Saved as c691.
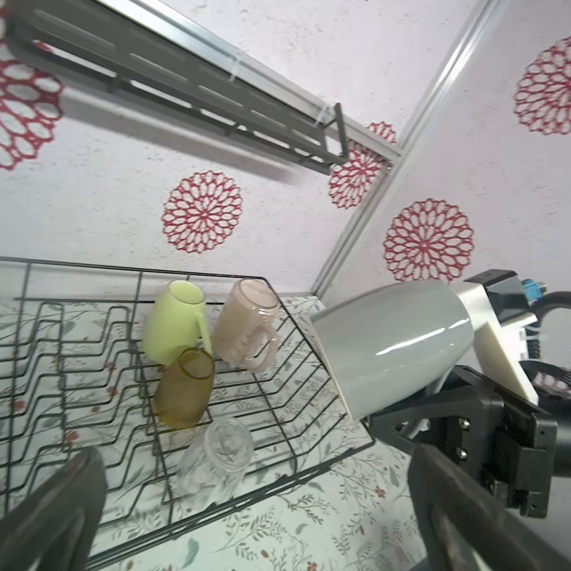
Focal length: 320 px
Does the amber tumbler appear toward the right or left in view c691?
left
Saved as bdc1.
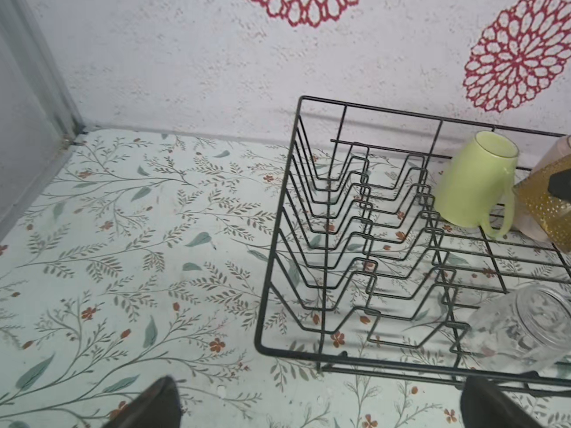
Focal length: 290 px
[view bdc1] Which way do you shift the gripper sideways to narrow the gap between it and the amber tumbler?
right
